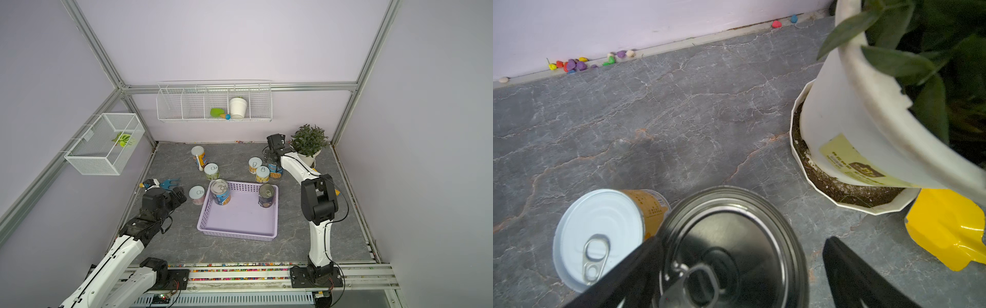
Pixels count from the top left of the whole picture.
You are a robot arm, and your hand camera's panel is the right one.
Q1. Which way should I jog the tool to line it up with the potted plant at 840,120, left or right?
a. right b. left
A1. a

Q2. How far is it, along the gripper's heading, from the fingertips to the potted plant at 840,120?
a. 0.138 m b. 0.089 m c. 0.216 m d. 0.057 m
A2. d

